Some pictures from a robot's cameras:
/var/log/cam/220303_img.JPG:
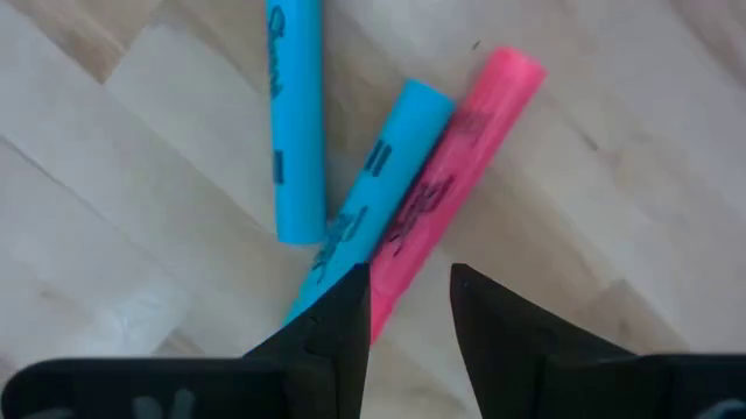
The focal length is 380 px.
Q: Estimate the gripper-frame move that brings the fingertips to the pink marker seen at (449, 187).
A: 1.4cm right, 1.9cm up and 2.5cm forward to get there.
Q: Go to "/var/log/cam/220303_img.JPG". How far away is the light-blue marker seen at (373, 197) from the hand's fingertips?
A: 3.2cm.
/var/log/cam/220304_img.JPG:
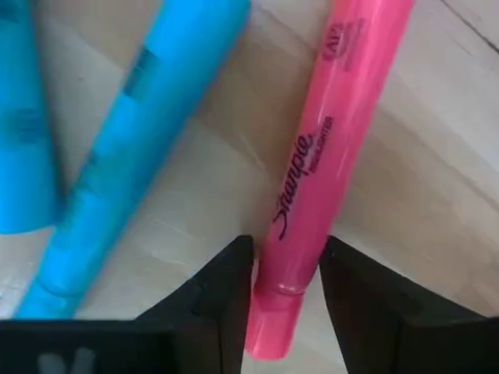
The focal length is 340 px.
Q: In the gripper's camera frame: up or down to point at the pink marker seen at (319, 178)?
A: Move the hand up.
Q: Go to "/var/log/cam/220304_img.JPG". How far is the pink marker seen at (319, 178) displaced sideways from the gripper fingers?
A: Roughly 0.6cm right for the pink marker seen at (319, 178).
